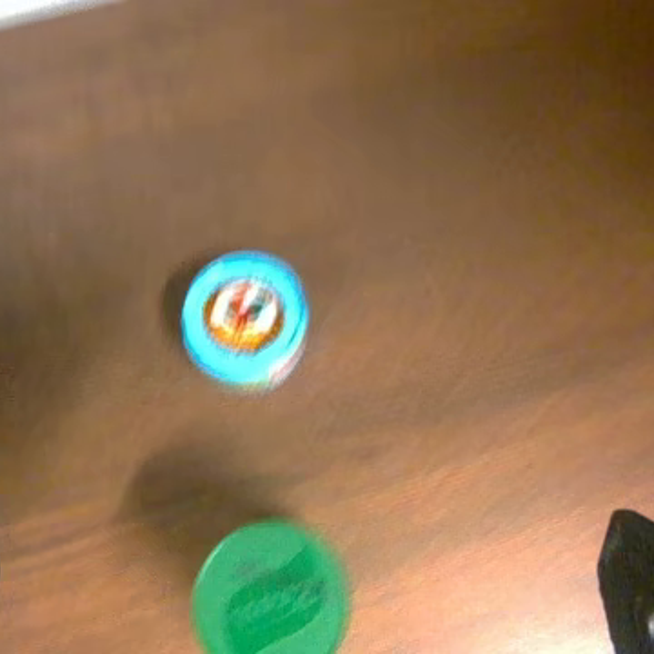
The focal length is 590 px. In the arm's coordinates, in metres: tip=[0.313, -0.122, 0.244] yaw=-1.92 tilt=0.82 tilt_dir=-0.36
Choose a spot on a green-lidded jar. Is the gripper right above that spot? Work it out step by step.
Green-lidded jar: at (271, 593)
Where the gripper would land: (295, 557)
Offset right in the picture: about -0.010 m
Offset up in the picture: about -0.013 m
Picture right, in the arm's axes = (cos(yaw), sin(yaw)) = (cos(-1.92), sin(-1.92)) = (-0.342, -0.940)
Picture up, in the arm's axes = (-sin(yaw), cos(yaw)) = (0.940, -0.342)
Move = offset right * picture right + offset up * picture up = -0.010 * (-0.342, -0.940) + (-0.013) * (0.940, -0.342) = (-0.009, 0.014) m
Target = tip + move = (0.313, -0.122) + (-0.009, 0.014) = (0.304, -0.108) m
Distance to move = sqrt((-0.009)^2 + 0.014^2) = 0.017 m
Lined up (within 0.02 m)? 0.017 < 0.02, so yes
